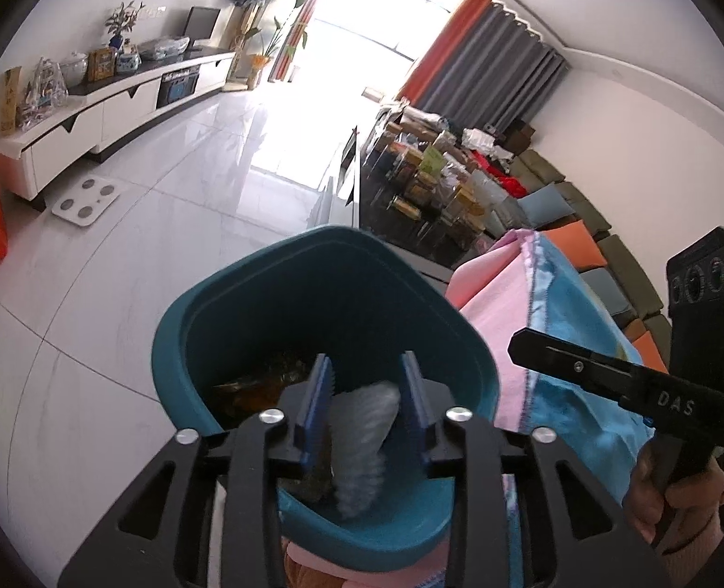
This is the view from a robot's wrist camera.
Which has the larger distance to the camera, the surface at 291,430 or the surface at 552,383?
the surface at 552,383
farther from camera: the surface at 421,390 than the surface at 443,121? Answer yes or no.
no
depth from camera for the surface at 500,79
~2.40 m
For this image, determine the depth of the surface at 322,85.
~2.96 m
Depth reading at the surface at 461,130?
~2.49 m
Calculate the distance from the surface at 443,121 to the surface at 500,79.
~1.32 m
